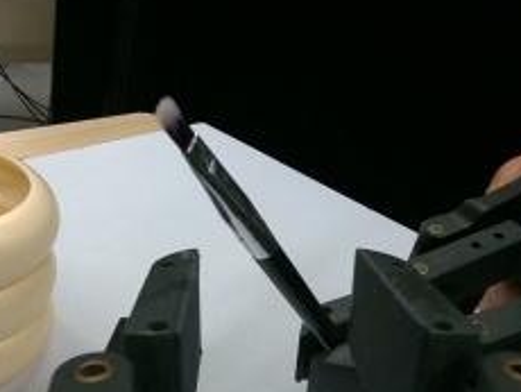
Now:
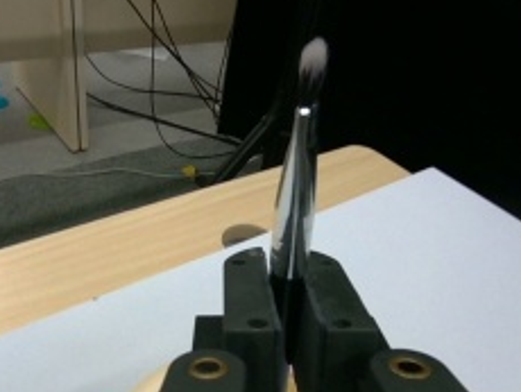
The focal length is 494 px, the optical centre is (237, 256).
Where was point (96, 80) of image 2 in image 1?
out of view
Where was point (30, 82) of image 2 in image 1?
out of view
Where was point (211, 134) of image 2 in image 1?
hidden
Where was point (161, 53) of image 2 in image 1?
out of view
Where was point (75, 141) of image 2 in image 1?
out of view
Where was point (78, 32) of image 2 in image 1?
out of view
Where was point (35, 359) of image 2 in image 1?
out of view
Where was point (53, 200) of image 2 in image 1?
out of view
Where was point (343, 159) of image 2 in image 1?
[130, 120]
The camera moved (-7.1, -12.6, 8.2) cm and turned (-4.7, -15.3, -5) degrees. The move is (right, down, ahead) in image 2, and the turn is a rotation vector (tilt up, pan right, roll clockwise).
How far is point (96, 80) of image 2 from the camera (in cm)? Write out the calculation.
Same point in image 1: out of view, so can't triangulate
Depth by eye: about 208.8 cm
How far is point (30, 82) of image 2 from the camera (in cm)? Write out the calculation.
Same point in image 1: out of view, so can't triangulate
Depth by eye: about 178.0 cm
